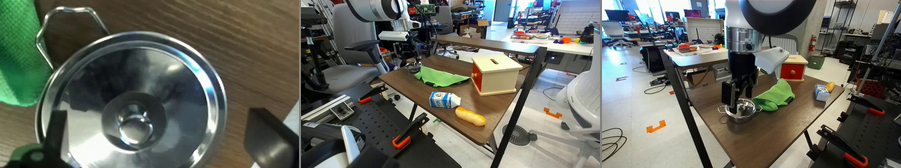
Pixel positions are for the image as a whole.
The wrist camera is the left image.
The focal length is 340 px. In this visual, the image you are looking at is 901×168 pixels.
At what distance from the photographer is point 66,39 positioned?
19.0 centimetres

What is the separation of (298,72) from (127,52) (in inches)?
4.43

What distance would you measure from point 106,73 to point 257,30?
93mm

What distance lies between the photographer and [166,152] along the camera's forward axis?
19.7 cm

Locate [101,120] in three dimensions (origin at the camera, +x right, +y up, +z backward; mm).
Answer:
(-26, -20, -182)

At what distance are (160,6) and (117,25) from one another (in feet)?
0.086

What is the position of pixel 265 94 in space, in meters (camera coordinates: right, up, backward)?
(0.071, -0.007, -0.223)

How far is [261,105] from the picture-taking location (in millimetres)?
225

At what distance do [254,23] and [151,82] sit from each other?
73 mm

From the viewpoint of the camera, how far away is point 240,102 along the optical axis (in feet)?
0.730

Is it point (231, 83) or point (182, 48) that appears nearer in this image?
point (182, 48)

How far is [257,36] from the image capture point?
0.208 m

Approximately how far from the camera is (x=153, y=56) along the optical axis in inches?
6.83

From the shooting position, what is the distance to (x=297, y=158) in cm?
12.7

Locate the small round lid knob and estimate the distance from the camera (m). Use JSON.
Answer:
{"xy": [135, 129], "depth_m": 0.181}

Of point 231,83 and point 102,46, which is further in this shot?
point 231,83

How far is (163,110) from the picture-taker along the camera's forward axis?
185 millimetres

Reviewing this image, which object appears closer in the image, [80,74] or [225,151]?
[80,74]
